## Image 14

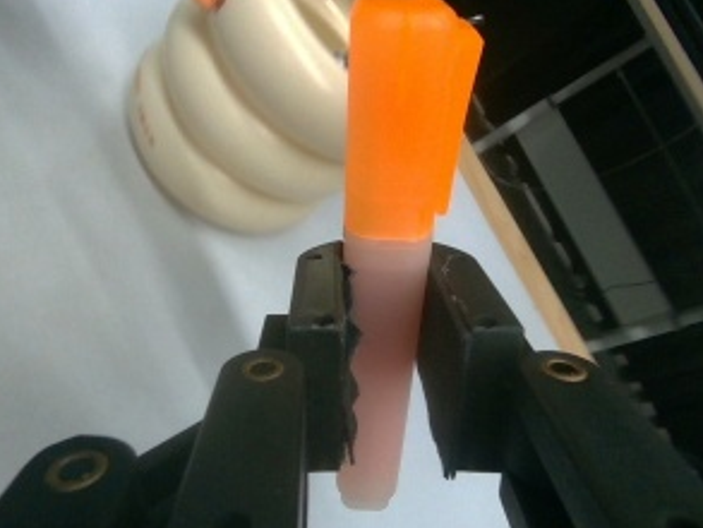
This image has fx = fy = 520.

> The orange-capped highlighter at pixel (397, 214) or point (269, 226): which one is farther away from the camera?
Measured from the camera, the farther of the orange-capped highlighter at pixel (397, 214) and point (269, 226) is point (269, 226).
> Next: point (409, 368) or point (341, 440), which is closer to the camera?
Looking at point (409, 368) and point (341, 440), what sits nearer the lens is point (341, 440).
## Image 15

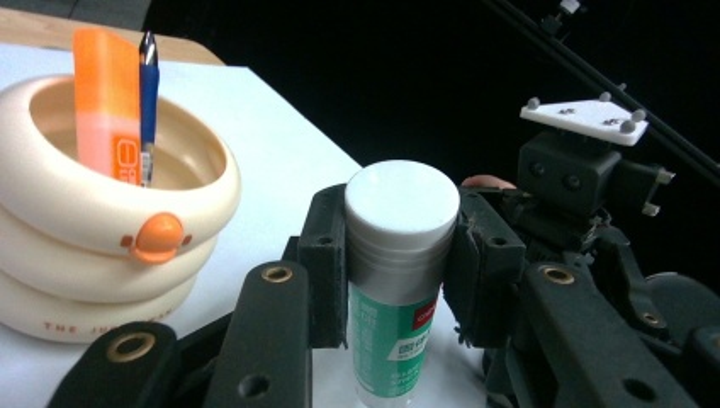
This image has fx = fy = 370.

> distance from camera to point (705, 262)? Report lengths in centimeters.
Point (705, 262) sits 94 cm from the camera.
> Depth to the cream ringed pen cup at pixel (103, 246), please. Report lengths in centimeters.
The depth at the cream ringed pen cup at pixel (103, 246) is 14 cm.
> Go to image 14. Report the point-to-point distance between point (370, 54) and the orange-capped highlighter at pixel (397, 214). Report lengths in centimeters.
The actual distance between point (370, 54) and the orange-capped highlighter at pixel (397, 214) is close to 3 cm.
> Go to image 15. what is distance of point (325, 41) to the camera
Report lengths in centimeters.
The camera sees point (325, 41) at a depth of 114 cm.
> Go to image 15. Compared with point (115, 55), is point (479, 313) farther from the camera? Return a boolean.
False
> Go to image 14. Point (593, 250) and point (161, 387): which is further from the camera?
Depth comparison of point (593, 250) and point (161, 387): the farther is point (593, 250).
